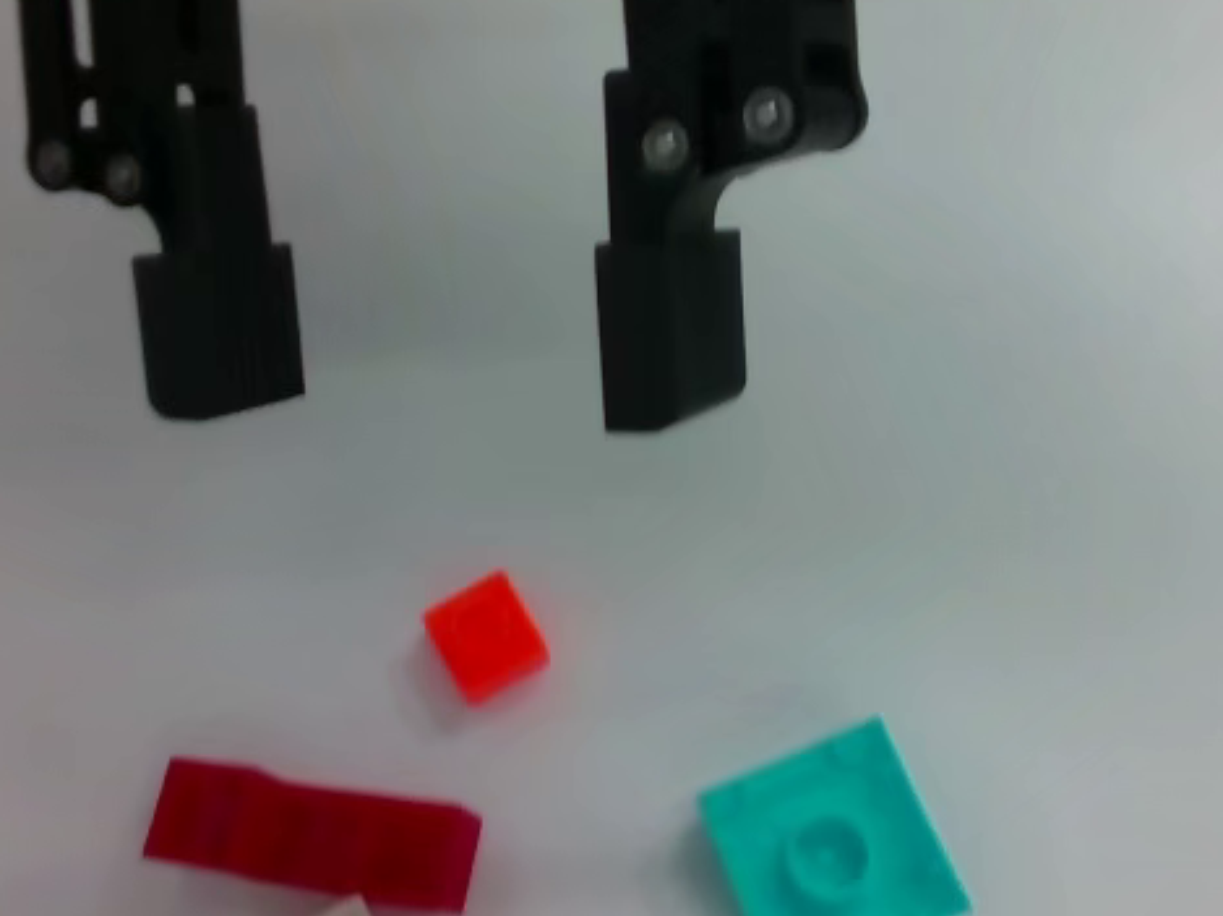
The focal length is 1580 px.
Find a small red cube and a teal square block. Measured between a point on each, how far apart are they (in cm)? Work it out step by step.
Small red cube: pixel (491, 645), depth ≈ 25.6 cm
Teal square block: pixel (838, 867), depth ≈ 24.4 cm
Offset in the image plane ≈ 6.3 cm
Depth offset = 25.6 - 24.4 = 1.2 cm
Distance = sqrt(offset in the image plane^2 + depth offset^2) = sqrt(6.3^2 + 1.2^2) = 6.4 cm
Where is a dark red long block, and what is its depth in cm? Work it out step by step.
Location: (392, 852)
Edge pixels: (157, 806), (472, 865)
Span in pixels = sqrt((472 - 157)^2 + (865 - 806)^2) = 320 px
Real span ≈ 4.9 cm
Distance = focal length * real span / span in pixels = 1580 * 4.9 / 320 = 24.2 cm
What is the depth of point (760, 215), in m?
0.292
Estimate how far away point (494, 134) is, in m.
0.298
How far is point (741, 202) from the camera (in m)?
0.293
